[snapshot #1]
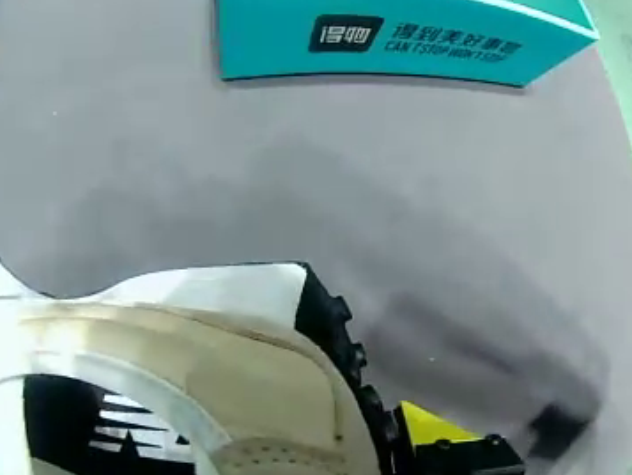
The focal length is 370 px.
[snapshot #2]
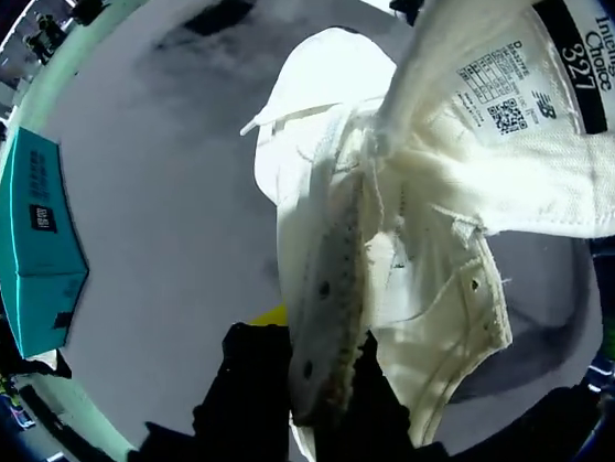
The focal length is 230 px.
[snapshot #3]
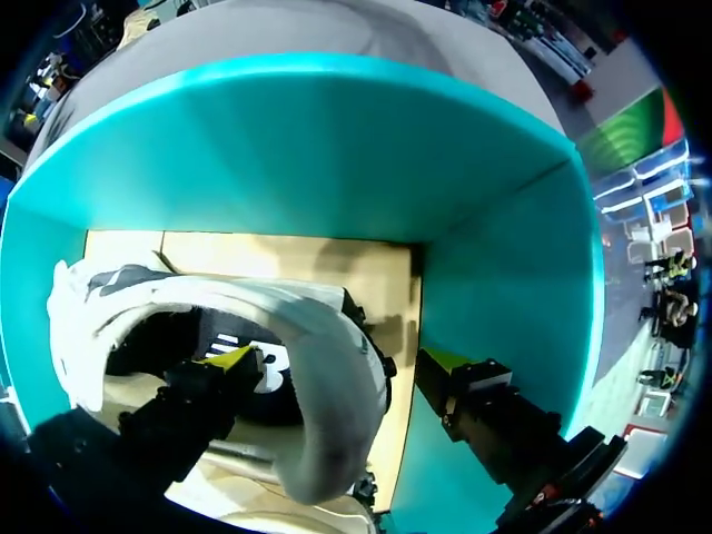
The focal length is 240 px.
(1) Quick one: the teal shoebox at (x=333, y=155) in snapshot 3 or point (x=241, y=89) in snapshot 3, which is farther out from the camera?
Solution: For point (x=241, y=89) in snapshot 3 versus the teal shoebox at (x=333, y=155) in snapshot 3, the deeper object is the teal shoebox at (x=333, y=155) in snapshot 3.
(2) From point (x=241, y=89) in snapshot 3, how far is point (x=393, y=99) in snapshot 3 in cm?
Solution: A straight line from point (x=241, y=89) in snapshot 3 to point (x=393, y=99) in snapshot 3 would be 3.4cm long.
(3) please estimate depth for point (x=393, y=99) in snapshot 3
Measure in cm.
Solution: The image puts point (x=393, y=99) in snapshot 3 at a depth of 4.2cm.
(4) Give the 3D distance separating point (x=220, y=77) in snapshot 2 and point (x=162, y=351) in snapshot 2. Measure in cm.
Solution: Point (x=162, y=351) in snapshot 2 lies at a distance from point (x=220, y=77) in snapshot 2 of about 36.4cm.
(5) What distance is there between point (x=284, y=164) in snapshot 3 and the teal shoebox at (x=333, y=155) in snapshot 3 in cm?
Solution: The estimated distance from the teal shoebox at (x=333, y=155) in snapshot 3 to point (x=284, y=164) in snapshot 3 is 1.7cm.
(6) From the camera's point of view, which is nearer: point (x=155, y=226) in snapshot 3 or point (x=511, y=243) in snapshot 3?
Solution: Weighing point (x=155, y=226) in snapshot 3 against point (x=511, y=243) in snapshot 3 for camera distance, the nearer is point (x=511, y=243) in snapshot 3.
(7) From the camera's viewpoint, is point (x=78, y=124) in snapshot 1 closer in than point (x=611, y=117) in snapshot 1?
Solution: yes
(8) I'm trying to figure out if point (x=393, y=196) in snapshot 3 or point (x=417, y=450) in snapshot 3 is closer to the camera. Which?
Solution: Of point (x=417, y=450) in snapshot 3 and point (x=393, y=196) in snapshot 3, the one nearer the lens is point (x=393, y=196) in snapshot 3.
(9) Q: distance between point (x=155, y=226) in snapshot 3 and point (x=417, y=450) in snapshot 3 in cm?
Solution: Point (x=417, y=450) in snapshot 3 lies at a distance from point (x=155, y=226) in snapshot 3 of about 26.6cm.
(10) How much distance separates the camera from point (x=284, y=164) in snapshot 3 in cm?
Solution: Point (x=284, y=164) in snapshot 3 sits 7.1cm from the camera.
